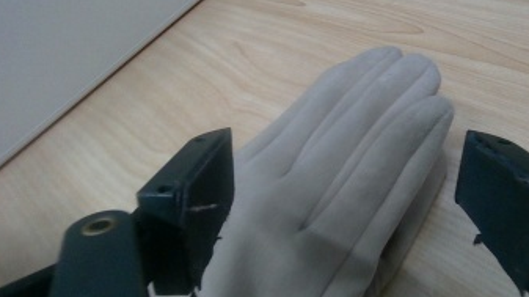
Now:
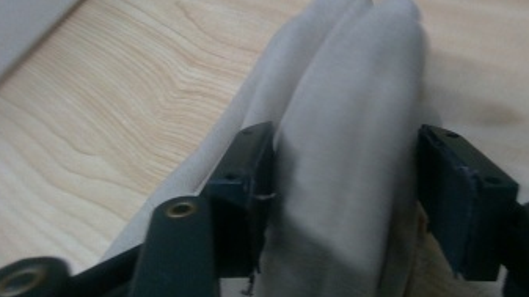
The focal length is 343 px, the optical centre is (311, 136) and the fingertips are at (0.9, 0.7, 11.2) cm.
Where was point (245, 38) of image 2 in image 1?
[288, 74]
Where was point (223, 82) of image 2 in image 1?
[268, 105]
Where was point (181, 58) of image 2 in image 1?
[236, 85]
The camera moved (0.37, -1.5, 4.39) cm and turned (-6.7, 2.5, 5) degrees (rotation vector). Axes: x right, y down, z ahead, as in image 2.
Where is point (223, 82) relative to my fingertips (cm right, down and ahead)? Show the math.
Match in image 1: (268, 105)
Lens distortion: small
With the camera's turn undone = (268, 105) rotated by (6.7, -2.5, -5) degrees = (247, 68)
Parallax in x = 247 - 223 = 24 px
Pixels from centre = 247 - 311 = -64 px
Depth = (focal length * move right - pixels from centre * move ahead) / parallax = (343 * 0.37 - (-64) * 4.39) / 24 = (126.91 - (-280.96)) / 24 = 407.87 / 24 = 17.0 cm
Right of the camera = (x - centre x) * depth / focal length = (223 - 311) * 17.0 / 343 = -4.4 cm
Down from the camera = (y - centre y) * depth / focal length = (82 - 136) * 17.0 / 343 = -2.7 cm
Offset = (right, down, depth) - fingertips = (-4.4, -2.7, 17.0) - (0.9, 0.7, 11.2) = (-5.3, -3.4, 5.8) cm
Would closing now pinch that exact spot? no
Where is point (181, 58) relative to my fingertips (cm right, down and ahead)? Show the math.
Match in image 1: (236, 85)
Lens distortion: small
With the camera's turn undone = (236, 85) rotated by (6.7, -2.5, -5) degrees = (212, 50)
Parallax in x = 212 - 181 = 31 px
Pixels from centre = 212 - 311 = -99 px
Depth = (focal length * move right - pixels from centre * move ahead) / parallax = (343 * 0.37 - (-99) * 4.39) / 31 = (126.91 - (-434.61)) / 31 = 561.52 / 31 = 18.1 cm
Right of the camera = (x - centre x) * depth / focal length = (181 - 311) * 18.1 / 343 = -6.9 cm
Down from the camera = (y - centre y) * depth / focal length = (58 - 136) * 18.1 / 343 = -4.1 cm
Offset = (right, down, depth) - fingertips = (-6.9, -4.1, 18.1) - (0.9, 0.7, 11.2) = (-7.8, -4.8, 6.9) cm
Would closing now pinch that exact spot? no
